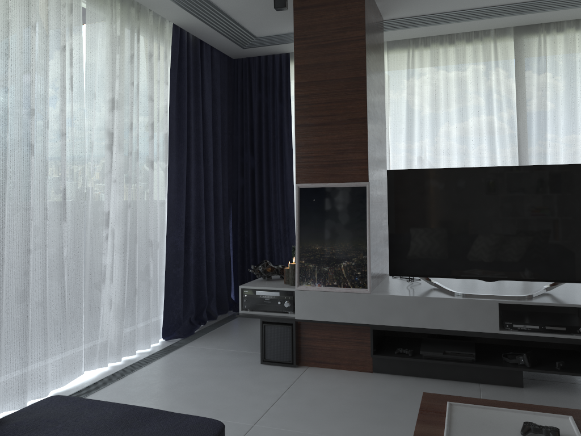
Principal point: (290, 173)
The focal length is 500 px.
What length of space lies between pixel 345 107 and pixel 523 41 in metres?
2.07

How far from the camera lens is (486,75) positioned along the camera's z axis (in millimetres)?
4409

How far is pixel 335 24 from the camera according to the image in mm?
3355

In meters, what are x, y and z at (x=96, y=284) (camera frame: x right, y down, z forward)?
(-1.25, 0.72, 3.24)

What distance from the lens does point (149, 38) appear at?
3.82 meters

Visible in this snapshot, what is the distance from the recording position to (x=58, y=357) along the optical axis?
2928 mm

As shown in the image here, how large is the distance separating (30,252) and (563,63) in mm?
4251

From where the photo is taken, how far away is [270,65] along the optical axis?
501 cm

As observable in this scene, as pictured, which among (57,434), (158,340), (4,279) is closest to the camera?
(57,434)

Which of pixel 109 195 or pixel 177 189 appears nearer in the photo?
pixel 109 195

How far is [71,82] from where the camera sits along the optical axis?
3052 mm

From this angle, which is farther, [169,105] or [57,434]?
[169,105]

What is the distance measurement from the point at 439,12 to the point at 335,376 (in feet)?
9.16

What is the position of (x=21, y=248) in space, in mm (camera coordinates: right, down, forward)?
(-1448, 407, 2695)

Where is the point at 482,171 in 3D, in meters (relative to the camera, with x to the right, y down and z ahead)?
(1.21, -0.01, 3.15)

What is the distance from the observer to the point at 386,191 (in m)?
3.91

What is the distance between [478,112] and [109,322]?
343cm

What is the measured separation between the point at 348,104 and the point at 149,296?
79.7 inches

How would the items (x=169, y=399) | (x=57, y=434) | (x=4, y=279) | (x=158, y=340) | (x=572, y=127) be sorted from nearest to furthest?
(x=57, y=434), (x=4, y=279), (x=169, y=399), (x=158, y=340), (x=572, y=127)

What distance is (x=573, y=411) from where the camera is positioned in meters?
1.76

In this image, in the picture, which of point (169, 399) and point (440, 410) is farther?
point (169, 399)

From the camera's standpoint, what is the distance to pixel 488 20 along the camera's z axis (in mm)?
4117

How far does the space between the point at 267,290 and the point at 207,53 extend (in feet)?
7.80
